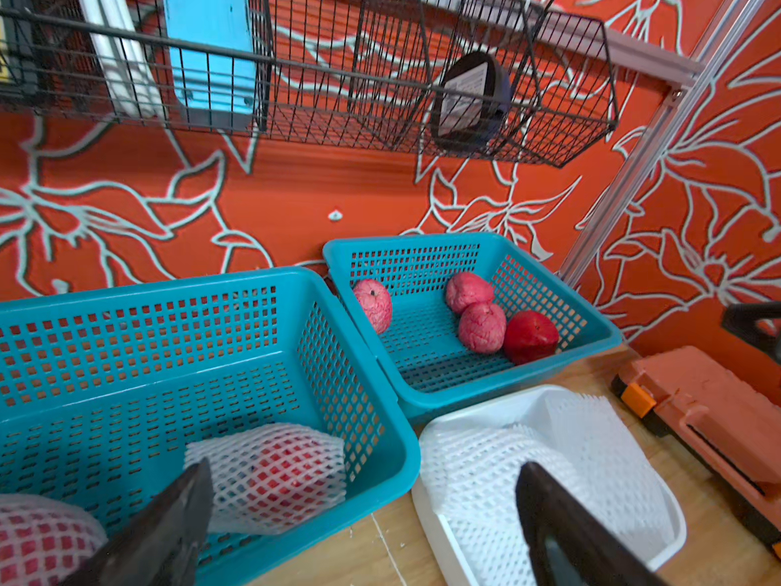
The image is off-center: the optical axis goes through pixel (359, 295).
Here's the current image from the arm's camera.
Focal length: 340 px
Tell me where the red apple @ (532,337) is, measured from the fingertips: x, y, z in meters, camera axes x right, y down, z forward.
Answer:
0.235, 0.014, 0.382
